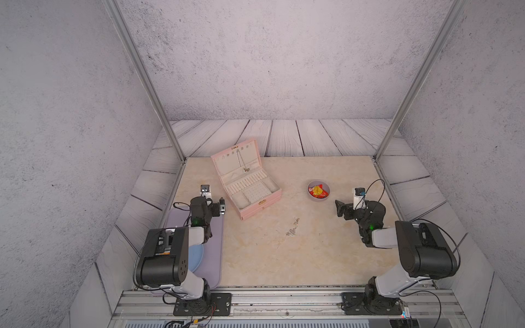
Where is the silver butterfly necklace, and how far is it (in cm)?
(238, 152), 97.8 cm
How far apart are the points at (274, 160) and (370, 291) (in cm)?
78.3
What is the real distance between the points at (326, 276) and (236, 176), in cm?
58.9
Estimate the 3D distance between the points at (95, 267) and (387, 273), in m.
0.90
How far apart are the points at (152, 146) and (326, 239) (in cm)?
90.9
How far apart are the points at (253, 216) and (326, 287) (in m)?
0.42
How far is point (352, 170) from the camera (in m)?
1.18
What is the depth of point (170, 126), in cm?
109.6
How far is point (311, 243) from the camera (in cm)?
90.2
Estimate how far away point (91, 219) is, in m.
0.63
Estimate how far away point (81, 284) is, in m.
0.60
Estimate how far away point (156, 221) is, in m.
1.01
